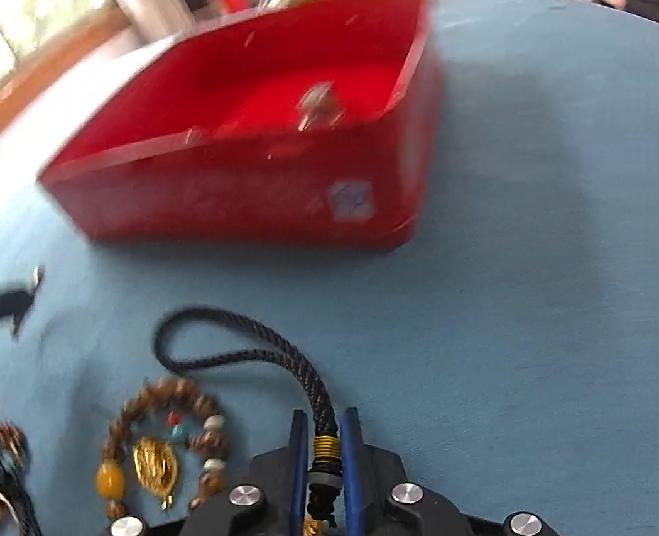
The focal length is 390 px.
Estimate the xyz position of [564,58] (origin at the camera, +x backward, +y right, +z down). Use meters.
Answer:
(-0.272, 0.215, -0.204)

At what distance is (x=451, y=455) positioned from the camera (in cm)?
11.9

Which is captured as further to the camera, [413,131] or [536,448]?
[413,131]

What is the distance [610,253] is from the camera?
0.15 metres

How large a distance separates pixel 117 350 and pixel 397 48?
0.31 metres

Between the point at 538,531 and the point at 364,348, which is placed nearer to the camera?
the point at 538,531

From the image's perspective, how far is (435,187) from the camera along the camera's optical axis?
0.648 ft

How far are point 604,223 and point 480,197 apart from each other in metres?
0.07

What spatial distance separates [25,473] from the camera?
149 millimetres

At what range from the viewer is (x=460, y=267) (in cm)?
16.4

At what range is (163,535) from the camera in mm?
61

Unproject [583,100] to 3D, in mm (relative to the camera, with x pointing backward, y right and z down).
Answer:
(-226, 189, -134)

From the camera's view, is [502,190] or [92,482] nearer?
[92,482]

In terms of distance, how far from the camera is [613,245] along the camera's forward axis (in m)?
0.15

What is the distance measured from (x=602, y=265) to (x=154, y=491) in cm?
22.3

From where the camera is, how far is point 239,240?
7.91 inches

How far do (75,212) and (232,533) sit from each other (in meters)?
0.24

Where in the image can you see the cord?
[260,346]
